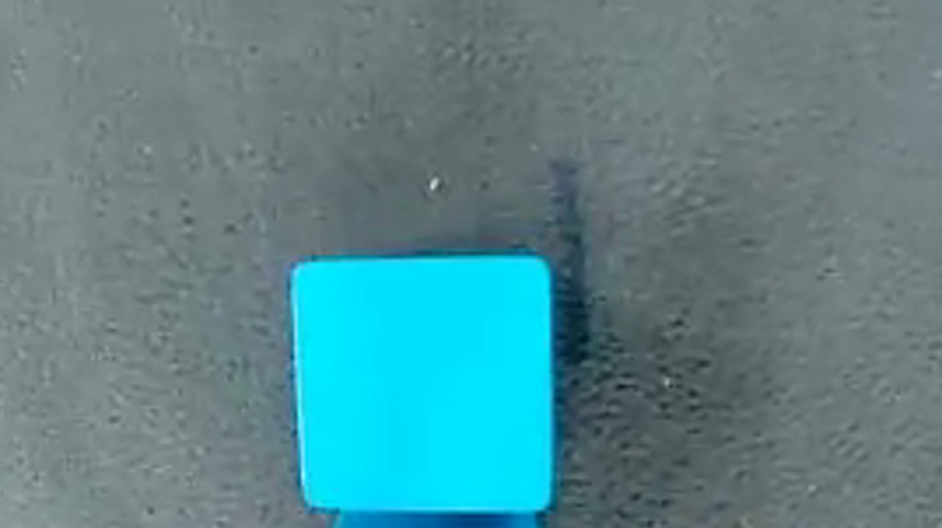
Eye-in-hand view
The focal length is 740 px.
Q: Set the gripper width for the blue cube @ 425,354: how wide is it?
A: 1.2 inches
